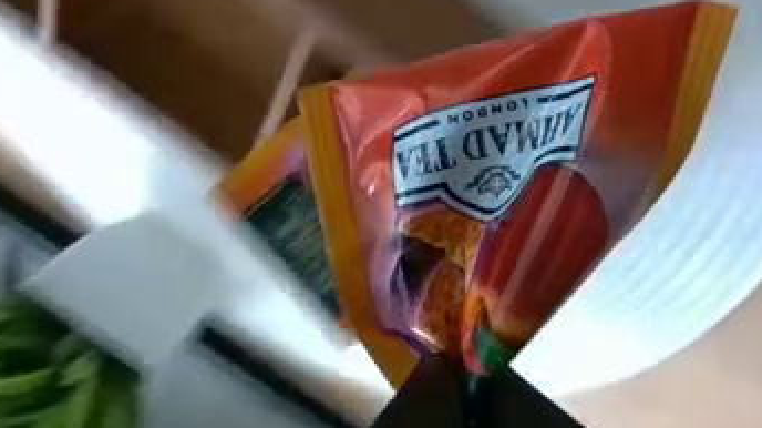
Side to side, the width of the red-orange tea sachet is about 1.3 inches.
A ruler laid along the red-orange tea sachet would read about 2.0 inches.
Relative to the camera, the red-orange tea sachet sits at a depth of 3.7 inches.
